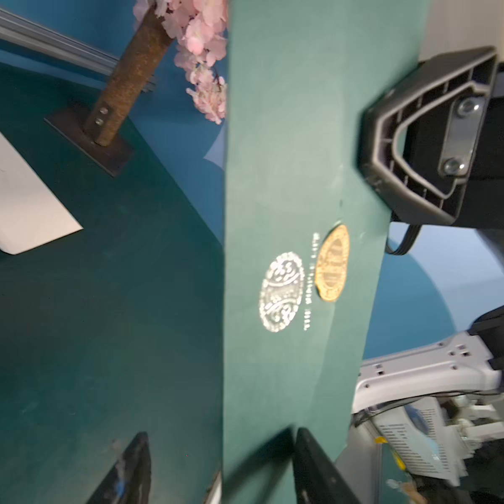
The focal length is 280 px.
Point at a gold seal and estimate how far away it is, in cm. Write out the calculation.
Pixel: (333, 256)
Endpoints: (327, 300), (336, 227)
Size in the image = √((336 - 327)² + (300 - 227)²) = 74 px
Real size ≈ 2.4 cm
Depth = focal length · real size / size in the image = 280 · 2.4 / 74 = 9.1 cm
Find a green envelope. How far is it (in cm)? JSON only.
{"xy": [316, 56], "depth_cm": 6.9}
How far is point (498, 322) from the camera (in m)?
0.376
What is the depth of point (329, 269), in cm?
9.4
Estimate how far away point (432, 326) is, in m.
0.654
